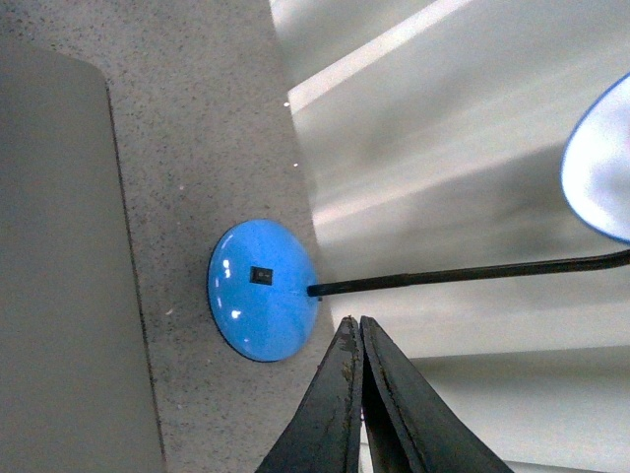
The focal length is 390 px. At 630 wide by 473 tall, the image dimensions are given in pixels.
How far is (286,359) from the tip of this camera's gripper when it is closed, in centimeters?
32.0

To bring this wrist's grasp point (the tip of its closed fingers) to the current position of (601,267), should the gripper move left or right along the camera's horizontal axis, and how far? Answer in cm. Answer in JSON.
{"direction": "right", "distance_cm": 18.6}

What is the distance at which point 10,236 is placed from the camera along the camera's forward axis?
0.769ft

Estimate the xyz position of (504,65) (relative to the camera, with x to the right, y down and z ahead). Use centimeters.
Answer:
(18.3, -17.1, 37.7)

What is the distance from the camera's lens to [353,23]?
1.584 ft

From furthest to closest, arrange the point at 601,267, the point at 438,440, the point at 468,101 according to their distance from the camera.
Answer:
the point at 468,101
the point at 601,267
the point at 438,440

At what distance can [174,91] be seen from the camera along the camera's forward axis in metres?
0.370

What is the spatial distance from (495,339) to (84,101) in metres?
0.396

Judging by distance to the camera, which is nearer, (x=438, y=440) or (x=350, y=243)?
(x=438, y=440)

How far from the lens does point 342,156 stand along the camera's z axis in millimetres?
516

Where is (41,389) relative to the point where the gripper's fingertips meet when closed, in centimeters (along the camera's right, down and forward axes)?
(-16.9, 6.5, 12.8)

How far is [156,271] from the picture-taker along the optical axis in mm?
311

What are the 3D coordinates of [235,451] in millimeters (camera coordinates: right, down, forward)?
(-67, 177, 328)

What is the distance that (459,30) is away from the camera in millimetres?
365

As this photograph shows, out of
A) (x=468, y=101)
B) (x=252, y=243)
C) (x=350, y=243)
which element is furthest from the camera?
(x=350, y=243)

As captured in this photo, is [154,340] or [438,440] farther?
[154,340]

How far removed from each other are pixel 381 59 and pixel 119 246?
314 millimetres

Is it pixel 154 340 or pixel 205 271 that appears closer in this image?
pixel 154 340

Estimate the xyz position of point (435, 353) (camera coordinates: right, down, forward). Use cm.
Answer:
(12.3, 11.5, 40.2)

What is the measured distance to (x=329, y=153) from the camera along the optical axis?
1.703 feet

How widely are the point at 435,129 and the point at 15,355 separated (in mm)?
428

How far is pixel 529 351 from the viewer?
34.5 centimetres

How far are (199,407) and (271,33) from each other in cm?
46.7

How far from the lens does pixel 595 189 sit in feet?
0.667

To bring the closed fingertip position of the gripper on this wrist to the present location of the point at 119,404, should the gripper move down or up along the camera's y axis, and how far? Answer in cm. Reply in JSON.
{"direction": "down", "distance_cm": 8.6}

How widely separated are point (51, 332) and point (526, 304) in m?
0.358

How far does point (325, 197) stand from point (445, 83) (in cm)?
19.2
